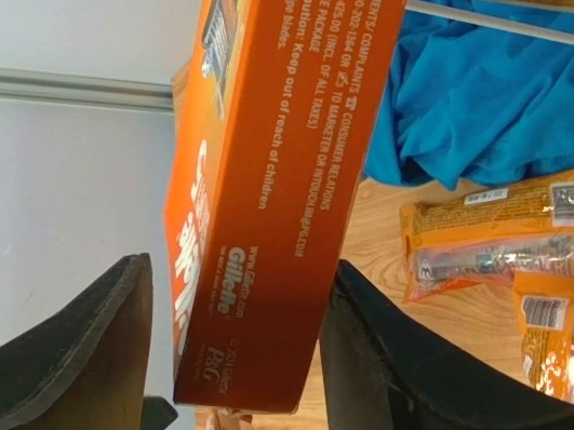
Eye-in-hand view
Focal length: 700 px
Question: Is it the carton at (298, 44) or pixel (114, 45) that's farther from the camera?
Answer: Pixel (114, 45).

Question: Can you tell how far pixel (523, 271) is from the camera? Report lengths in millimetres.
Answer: 410mm.

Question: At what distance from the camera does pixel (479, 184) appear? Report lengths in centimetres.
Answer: 45.7cm.

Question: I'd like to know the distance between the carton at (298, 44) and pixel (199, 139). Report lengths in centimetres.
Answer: 3.5cm.

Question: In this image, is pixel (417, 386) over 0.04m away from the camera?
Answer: Yes.

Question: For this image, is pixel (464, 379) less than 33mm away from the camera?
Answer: No.

